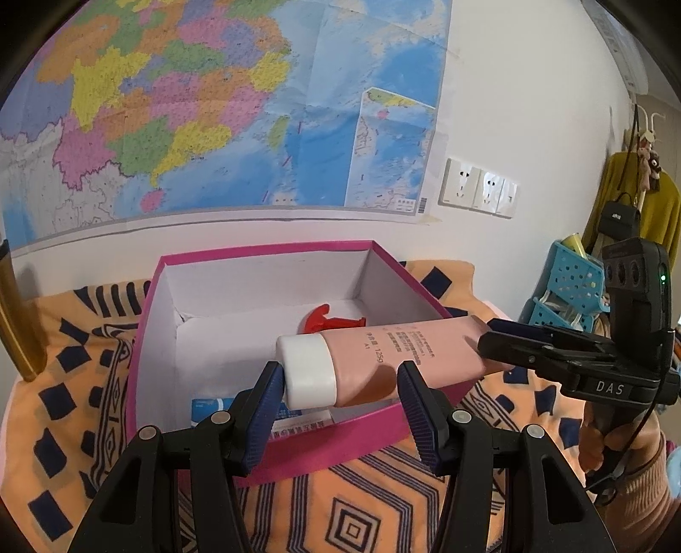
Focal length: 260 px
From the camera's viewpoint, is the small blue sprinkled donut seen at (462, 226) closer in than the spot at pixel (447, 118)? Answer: no small blue sprinkled donut in this image
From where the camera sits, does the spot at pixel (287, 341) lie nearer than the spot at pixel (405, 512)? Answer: yes
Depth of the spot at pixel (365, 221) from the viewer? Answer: 39.3 centimetres
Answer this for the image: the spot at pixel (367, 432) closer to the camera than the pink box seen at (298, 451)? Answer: no
